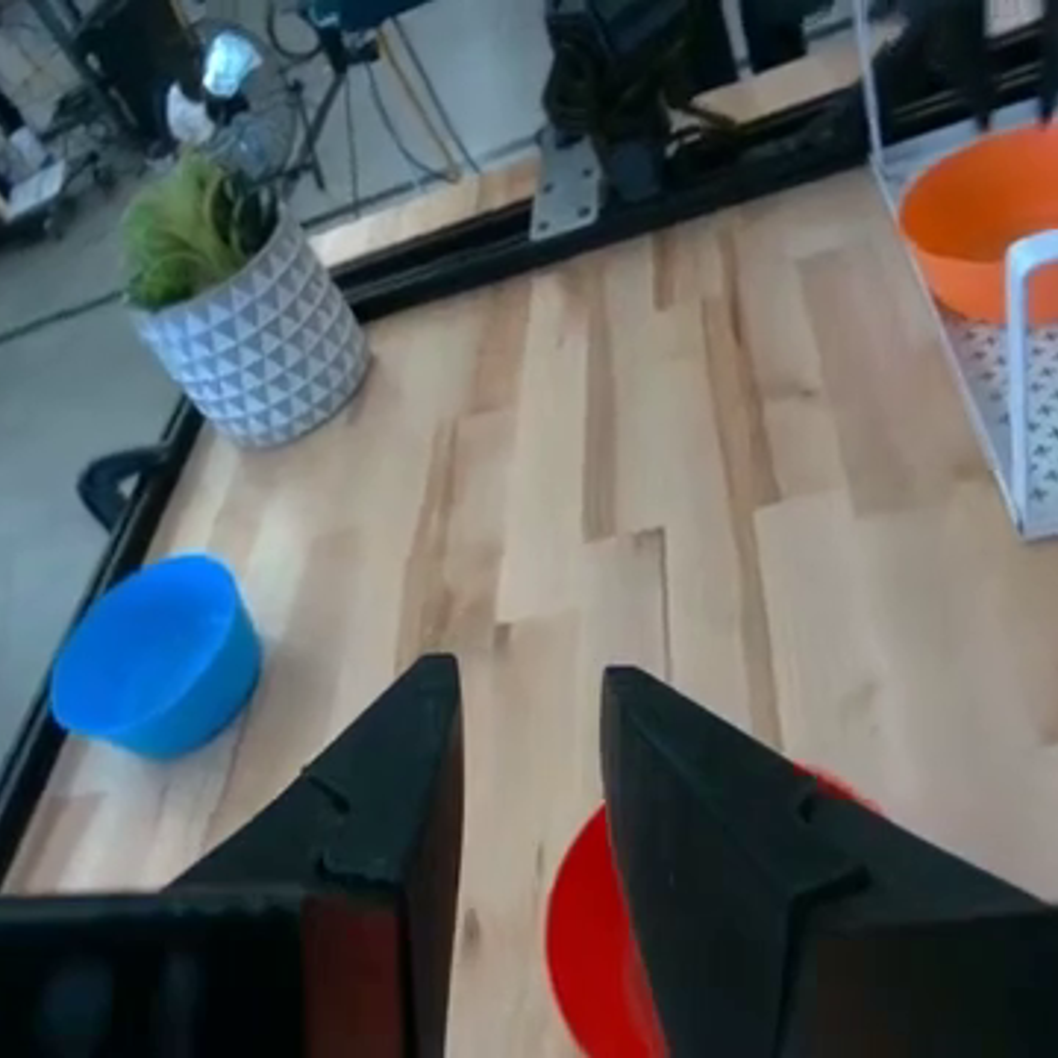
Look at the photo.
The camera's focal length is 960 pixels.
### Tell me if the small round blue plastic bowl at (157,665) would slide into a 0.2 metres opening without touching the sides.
Yes.

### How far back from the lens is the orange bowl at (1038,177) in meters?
I'd say 0.50 metres.

